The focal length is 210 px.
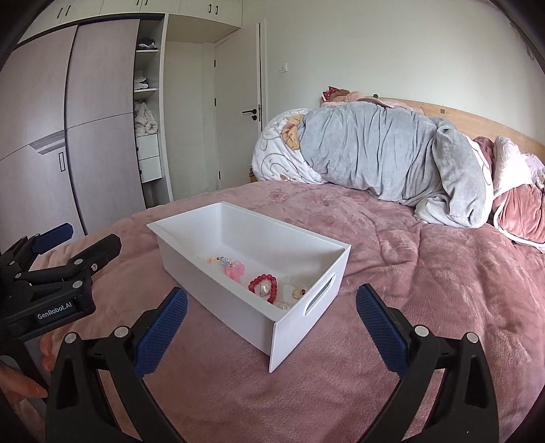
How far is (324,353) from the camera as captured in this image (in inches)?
8.59

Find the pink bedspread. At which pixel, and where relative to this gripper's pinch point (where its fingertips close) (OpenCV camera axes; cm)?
[425,290], offset (26.8, 7.5, 15.4)

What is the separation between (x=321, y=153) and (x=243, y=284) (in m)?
0.657

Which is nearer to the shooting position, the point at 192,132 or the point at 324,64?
the point at 324,64

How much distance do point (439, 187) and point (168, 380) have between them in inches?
32.48

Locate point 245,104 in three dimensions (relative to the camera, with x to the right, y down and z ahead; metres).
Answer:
(-0.270, -1.232, 1.840)

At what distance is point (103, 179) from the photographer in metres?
1.174

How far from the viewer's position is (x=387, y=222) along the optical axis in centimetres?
58.1

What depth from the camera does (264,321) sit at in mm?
187

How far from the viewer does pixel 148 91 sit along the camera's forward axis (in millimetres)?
1284

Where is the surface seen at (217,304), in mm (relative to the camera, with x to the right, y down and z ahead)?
(-69, 99, 248)

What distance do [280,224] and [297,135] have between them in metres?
0.627

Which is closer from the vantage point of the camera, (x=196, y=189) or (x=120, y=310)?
(x=120, y=310)

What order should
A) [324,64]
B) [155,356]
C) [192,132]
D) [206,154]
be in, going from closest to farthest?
1. [155,356]
2. [324,64]
3. [192,132]
4. [206,154]

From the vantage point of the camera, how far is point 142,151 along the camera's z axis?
1407mm

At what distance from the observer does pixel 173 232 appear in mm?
365

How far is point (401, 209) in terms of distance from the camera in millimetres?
668

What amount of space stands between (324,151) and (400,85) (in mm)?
858
